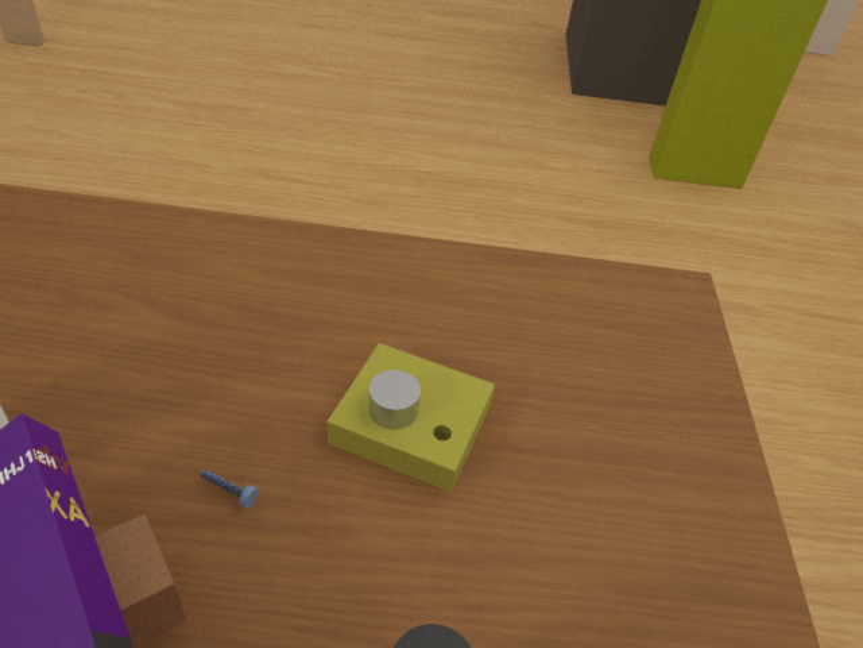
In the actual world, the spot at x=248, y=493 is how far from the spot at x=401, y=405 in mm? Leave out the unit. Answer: 96
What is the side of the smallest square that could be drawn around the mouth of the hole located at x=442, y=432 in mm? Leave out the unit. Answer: 11
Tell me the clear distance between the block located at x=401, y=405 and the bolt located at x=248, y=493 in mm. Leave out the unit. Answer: 52
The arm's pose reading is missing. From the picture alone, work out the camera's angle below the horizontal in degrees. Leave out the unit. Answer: 44
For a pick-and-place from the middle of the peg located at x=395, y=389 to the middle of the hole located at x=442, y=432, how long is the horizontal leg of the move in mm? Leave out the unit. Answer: 33
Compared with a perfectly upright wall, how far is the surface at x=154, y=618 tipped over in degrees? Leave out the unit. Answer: 0
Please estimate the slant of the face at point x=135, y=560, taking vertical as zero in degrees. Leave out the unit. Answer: 90
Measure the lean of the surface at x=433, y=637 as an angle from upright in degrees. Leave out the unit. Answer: 90
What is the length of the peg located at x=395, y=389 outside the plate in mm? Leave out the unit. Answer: 19
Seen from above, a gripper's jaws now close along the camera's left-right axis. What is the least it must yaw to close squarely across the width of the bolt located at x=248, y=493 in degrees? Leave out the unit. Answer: 68
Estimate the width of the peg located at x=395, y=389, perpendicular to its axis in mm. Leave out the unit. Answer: 30
